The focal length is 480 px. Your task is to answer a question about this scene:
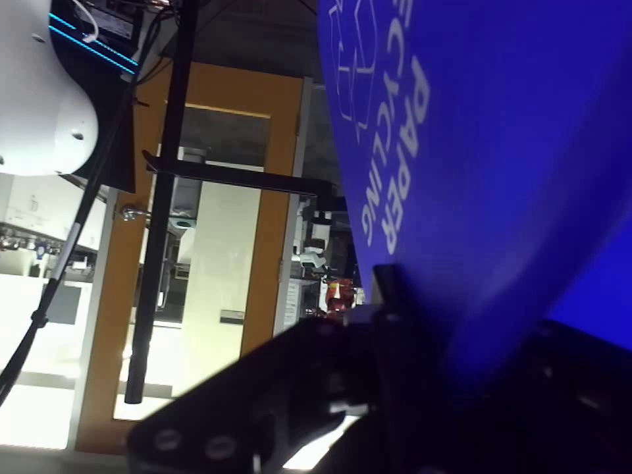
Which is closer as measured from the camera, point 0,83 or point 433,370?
point 433,370

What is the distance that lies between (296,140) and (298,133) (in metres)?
0.048

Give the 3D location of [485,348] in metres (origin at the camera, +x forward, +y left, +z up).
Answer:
(0.097, -0.034, -0.023)

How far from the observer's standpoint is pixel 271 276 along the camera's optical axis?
2907 mm

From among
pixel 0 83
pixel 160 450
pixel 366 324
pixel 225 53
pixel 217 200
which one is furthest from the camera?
pixel 217 200

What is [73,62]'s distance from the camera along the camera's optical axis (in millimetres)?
844

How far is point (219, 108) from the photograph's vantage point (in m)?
2.951

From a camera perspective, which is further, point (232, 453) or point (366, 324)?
point (366, 324)

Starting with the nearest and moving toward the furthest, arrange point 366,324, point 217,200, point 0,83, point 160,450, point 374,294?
point 160,450 → point 366,324 → point 374,294 → point 0,83 → point 217,200

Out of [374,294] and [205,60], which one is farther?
[205,60]

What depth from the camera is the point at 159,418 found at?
8.9 cm

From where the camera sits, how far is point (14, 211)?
408.5 centimetres

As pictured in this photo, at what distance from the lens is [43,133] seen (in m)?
0.493

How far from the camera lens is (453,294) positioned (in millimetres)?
109

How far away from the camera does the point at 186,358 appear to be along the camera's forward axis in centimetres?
329.8

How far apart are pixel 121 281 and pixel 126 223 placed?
1.024 feet

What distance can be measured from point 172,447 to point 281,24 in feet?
9.650

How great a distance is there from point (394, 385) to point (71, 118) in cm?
51.2

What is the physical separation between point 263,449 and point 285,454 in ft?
0.041

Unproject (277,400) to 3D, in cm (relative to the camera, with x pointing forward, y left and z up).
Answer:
(10.0, 0.8, -3.4)

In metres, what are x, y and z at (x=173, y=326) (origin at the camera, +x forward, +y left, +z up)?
(3.492, 1.030, -0.651)

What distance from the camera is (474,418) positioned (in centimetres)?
9.2

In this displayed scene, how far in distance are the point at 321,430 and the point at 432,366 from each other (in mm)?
36
